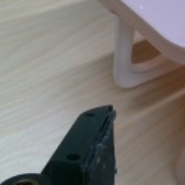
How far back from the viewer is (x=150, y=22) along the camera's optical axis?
0.198 m

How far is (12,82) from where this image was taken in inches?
12.17

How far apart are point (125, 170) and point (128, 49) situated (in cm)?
9.9

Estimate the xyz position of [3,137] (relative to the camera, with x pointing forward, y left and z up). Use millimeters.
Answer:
(275, 70, -37)

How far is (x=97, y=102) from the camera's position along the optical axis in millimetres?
301

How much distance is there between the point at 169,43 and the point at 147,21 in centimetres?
2.2

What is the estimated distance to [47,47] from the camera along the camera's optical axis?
339mm

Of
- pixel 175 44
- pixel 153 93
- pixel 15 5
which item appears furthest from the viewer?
pixel 15 5

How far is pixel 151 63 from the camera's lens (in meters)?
0.286

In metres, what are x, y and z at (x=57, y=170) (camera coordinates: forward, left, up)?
(0.074, 0.007, -0.018)

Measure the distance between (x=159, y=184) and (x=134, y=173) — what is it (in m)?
0.022

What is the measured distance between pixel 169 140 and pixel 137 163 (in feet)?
0.127

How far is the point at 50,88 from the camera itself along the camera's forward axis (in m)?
0.307

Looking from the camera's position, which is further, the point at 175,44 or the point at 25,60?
the point at 25,60

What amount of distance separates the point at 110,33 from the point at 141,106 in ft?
0.331

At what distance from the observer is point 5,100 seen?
0.976 ft

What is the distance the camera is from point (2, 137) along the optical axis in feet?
0.904

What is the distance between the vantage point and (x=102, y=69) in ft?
1.065

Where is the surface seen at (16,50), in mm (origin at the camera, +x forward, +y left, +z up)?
(333, 70, 40)

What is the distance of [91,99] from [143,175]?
0.087m

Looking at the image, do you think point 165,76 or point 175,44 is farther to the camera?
point 165,76

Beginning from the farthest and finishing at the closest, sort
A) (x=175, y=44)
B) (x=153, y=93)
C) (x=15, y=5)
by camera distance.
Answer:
(x=15, y=5) > (x=153, y=93) > (x=175, y=44)

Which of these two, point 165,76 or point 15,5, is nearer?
point 165,76
